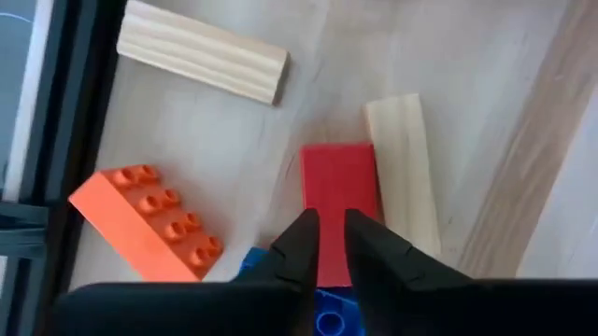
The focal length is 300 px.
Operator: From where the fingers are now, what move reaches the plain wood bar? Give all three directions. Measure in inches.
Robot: right: 1.4 in, up: 0.4 in, forward: 1.3 in
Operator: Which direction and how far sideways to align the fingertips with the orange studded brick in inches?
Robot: left: 3.0 in
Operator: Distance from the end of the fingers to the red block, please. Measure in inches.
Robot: 0.6 in
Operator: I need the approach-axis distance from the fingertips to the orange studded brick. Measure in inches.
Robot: 0.7 in
